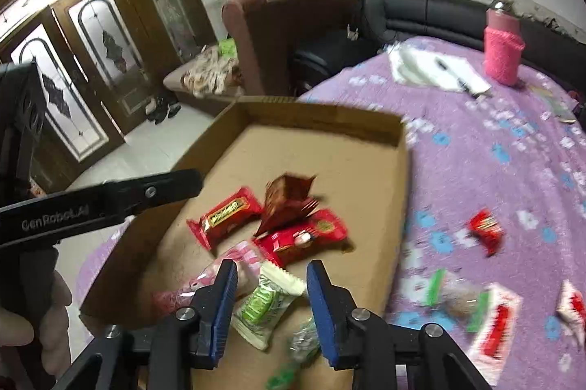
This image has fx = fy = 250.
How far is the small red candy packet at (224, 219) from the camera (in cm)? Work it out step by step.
Physical size ≈ 6.1 cm
Endpoints: (196, 237), (257, 199)
Size in pixels = √((257 − 196)² + (237 − 199)²) = 72 px
Distance = focal length × physical size / size in pixels = 250 × 6.1 / 72 = 21.2 cm
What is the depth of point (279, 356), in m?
0.140
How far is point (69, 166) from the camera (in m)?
2.117
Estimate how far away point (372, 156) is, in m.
0.234
